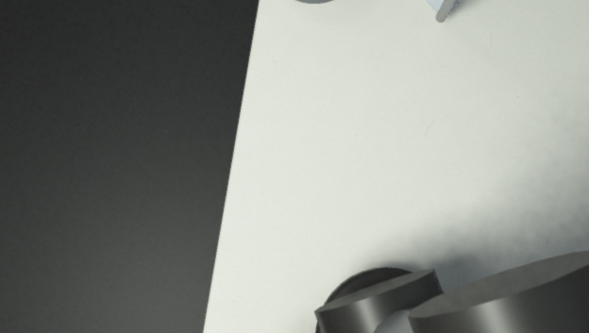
**Tell me how far into the scene pixel (484,280) sits, measured from the camera.**
0.47 metres

**Say which is nearer to the lens: pixel (496,93) or pixel (175,325).**
Pixel (496,93)

**How far would I have to move to get from pixel (133,128) to pixel (476,63) in a straight line?**
0.85 metres

